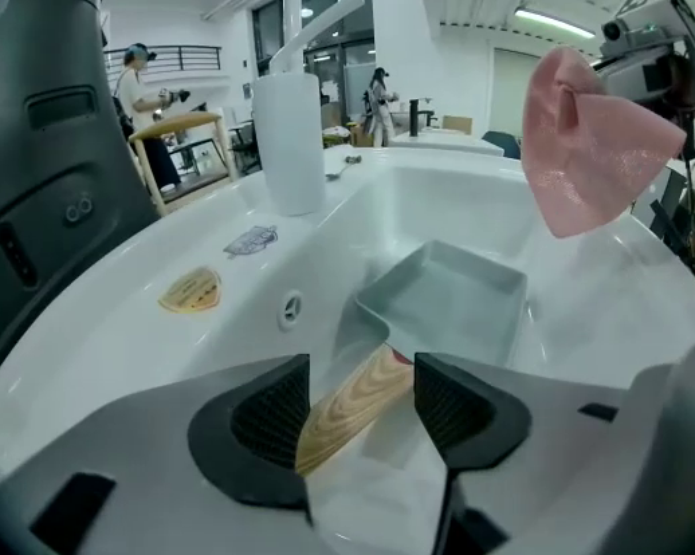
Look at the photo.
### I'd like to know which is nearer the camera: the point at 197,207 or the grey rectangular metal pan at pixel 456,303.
point at 197,207

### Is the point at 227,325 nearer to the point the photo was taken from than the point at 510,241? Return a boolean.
true

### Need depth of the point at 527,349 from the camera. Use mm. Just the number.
194

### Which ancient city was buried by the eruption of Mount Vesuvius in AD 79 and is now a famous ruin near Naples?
The city was Pompeii.

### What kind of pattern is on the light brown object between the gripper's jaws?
Wood grain

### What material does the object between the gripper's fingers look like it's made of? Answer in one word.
Wood

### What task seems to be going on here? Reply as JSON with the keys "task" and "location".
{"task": "cleaning a rectangular tray", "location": "white sink basin"}

